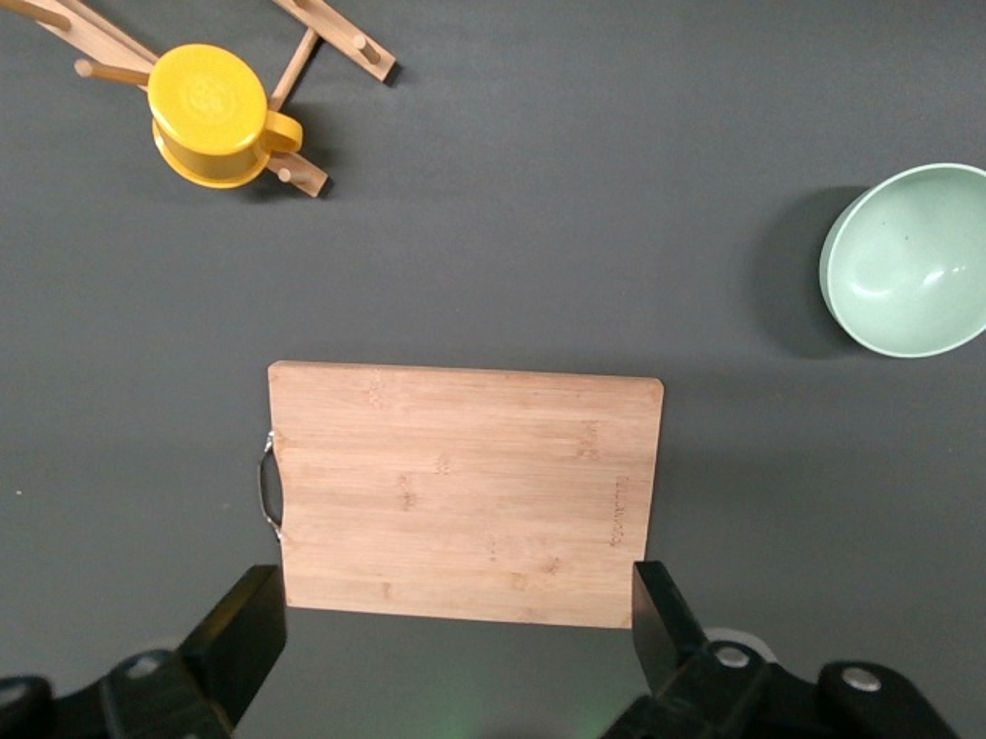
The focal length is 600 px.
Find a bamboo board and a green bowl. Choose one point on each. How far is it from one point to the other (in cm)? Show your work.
Bamboo board: at (453, 493), depth ≈ 52.4 cm
Green bowl: at (902, 270), depth ≈ 46.1 cm
Offset in the image plane ≈ 39.9 cm
Depth offset = 52.4 − 46.1 = 6.3 cm
Distance = √(offset in the image plane² + depth offset²) = √(39.9² + 6.3²) = 40.4 cm
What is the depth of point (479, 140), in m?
0.459
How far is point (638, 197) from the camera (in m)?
0.464
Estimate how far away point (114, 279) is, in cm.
50.2
